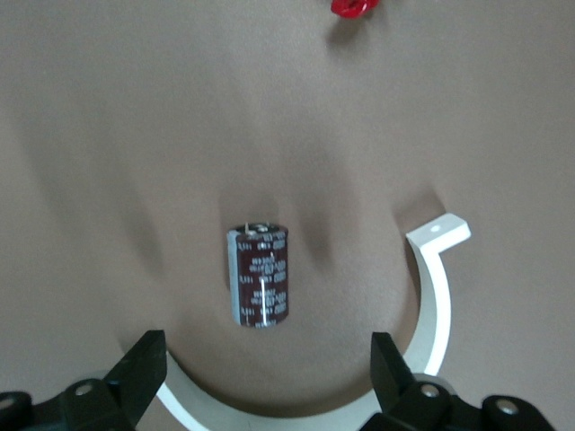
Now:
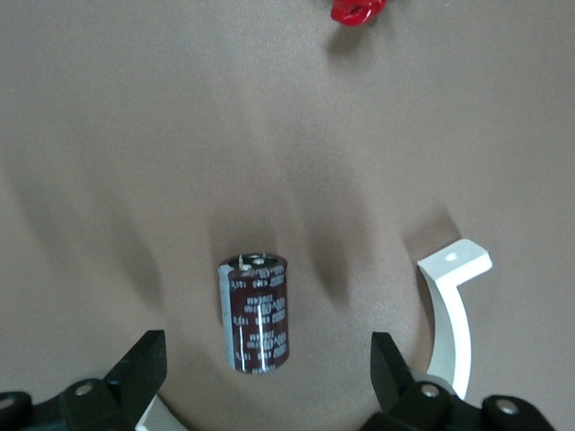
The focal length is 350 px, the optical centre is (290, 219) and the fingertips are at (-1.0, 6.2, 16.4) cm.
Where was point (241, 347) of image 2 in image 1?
[245, 303]
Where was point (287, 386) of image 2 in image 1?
[286, 343]
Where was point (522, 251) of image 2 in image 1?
[500, 224]
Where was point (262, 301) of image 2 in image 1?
[265, 262]
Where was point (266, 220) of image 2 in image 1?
[270, 193]
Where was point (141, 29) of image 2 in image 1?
[161, 18]
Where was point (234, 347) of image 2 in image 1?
[240, 303]
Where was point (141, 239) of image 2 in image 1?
[155, 208]
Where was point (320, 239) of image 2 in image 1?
[318, 211]
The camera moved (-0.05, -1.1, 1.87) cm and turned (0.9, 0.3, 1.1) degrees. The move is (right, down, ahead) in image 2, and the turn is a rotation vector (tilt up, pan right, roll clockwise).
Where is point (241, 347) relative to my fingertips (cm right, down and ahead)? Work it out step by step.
In image 1: (245, 303)
Lens distortion: small
With the camera's turn undone = (245, 303) rotated by (-0.9, -0.3, -1.1) degrees = (245, 310)
Shift in y = 310 − 347 = -37 px
Pixels from centre = 310 − 219 = 91 px
Depth = (focal length × move down − pixels from centre × move ahead) / shift = (350 × (-1.1) − 91 × 1.87) / (-37) = (-385 − 170.17) / (-37) = -555.17 / (-37) = 15.0 cm
Right of the camera = (x − centre x) × depth / focal length = (241 − 290) × 15.0 / 350 = -2.1 cm
Down from the camera = (y − centre y) × depth / focal length = (347 − 219) × 15.0 / 350 = 5.5 cm
Offset = (right, down, depth) − fingertips = (-2.1, 5.5, 15.0) − (-1.0, 6.2, 16.4) = (-1.1, -0.7, -1.4) cm
Between the fingers? yes
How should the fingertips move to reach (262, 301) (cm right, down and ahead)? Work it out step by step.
In image 1: (265, 262)
Lens distortion: small
With the camera's turn undone = (265, 262) rotated by (-0.9, -0.3, -1.1) degrees = (264, 268)
Shift in y = 268 − 301 = -33 px
Pixels from centre = 268 − 219 = 49 px
Depth = (focal length × move down − pixels from centre × move ahead) / shift = (350 × (-1.1) − 49 × 1.87) / (-33) = (-385 − 91.63) / (-33) = -476.63 / (-33) = 14.4 cm
Right of the camera = (x − centre x) × depth / focal length = (262 − 290) × 14.4 / 350 = -1.2 cm
Down from the camera = (y − centre y) × depth / focal length = (301 − 219) × 14.4 / 350 = 3.4 cm
Offset = (right, down, depth) − fingertips = (-1.2, 3.4, 14.4) − (-1.0, 6.2, 16.4) = (-0.2, -2.8, -2.0) cm
Between the fingers? no
